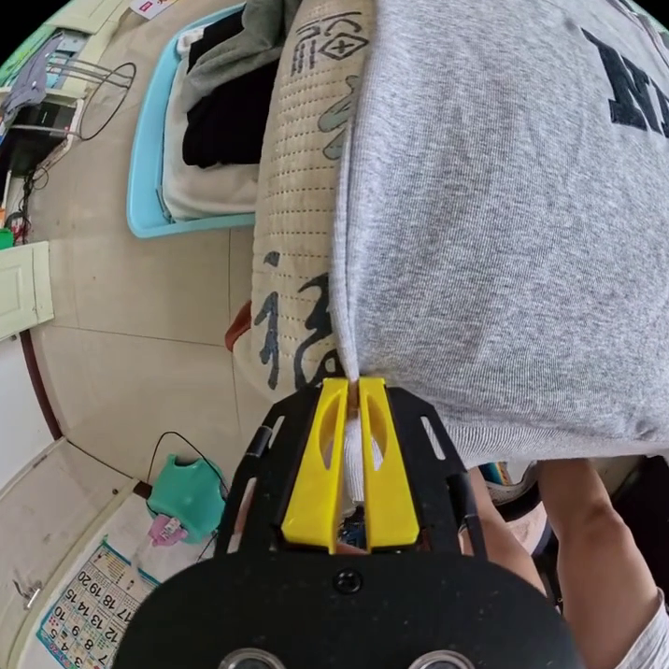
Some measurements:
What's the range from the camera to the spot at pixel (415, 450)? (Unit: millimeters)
approx. 78 mm
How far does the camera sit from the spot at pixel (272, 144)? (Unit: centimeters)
approx. 16.8 cm
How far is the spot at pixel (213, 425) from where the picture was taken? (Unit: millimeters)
approx. 951 mm
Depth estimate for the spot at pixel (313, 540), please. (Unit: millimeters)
approx. 54 mm
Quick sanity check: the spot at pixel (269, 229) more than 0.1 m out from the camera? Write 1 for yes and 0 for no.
1
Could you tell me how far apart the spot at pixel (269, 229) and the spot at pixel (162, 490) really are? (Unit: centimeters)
approx. 123.0 cm
